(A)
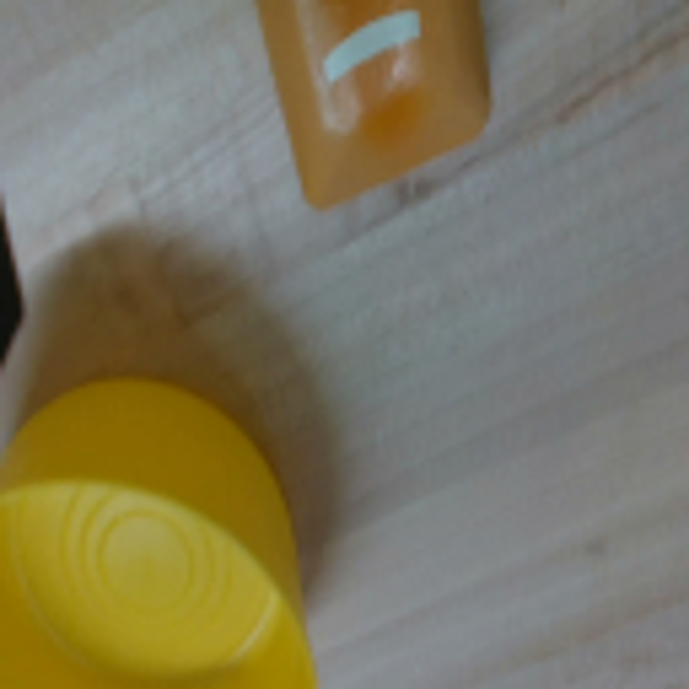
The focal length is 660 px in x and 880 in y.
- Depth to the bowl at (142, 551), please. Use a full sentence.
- From the lens, the bowl at (142, 551) is about 21.0 centimeters away.
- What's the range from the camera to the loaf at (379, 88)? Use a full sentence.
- The estimated depth of the loaf at (379, 88) from the camera is 14.2 centimeters.
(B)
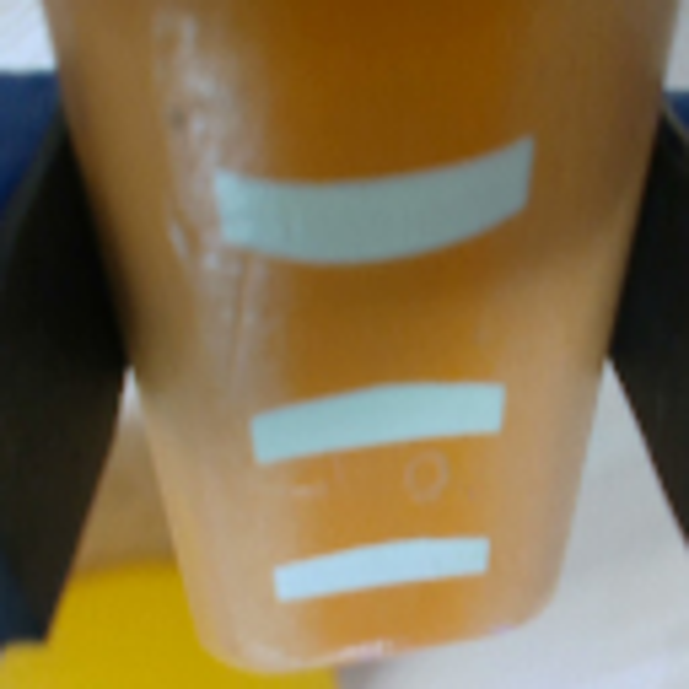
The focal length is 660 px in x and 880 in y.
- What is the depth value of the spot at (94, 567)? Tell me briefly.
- The depth of the spot at (94, 567) is 15.5 centimeters.
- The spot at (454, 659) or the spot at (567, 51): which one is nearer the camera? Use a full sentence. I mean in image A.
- For the spot at (454, 659) versus the spot at (567, 51), closer to the camera is the spot at (567, 51).
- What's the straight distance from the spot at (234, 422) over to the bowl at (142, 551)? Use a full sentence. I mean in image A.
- The actual distance between the spot at (234, 422) and the bowl at (142, 551) is close to 4.5 centimeters.
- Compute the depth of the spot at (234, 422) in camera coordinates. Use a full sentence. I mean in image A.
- Looking through the camera, the spot at (234, 422) is about 19.8 centimeters away.
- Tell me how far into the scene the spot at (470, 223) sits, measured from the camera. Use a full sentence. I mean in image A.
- Along the camera's viewing axis, the spot at (470, 223) is 17.9 centimeters out.
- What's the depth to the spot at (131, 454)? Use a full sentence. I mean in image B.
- Along the camera's viewing axis, the spot at (131, 454) is 13.8 centimeters out.
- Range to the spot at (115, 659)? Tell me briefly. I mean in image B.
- The camera depth at the spot at (115, 659) is 14.9 centimeters.
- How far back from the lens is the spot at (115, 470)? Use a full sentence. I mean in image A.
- Measured from the camera, the spot at (115, 470) is 16.5 centimeters away.
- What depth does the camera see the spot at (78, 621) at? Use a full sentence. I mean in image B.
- The range from the camera to the spot at (78, 621) is 15.0 centimeters.
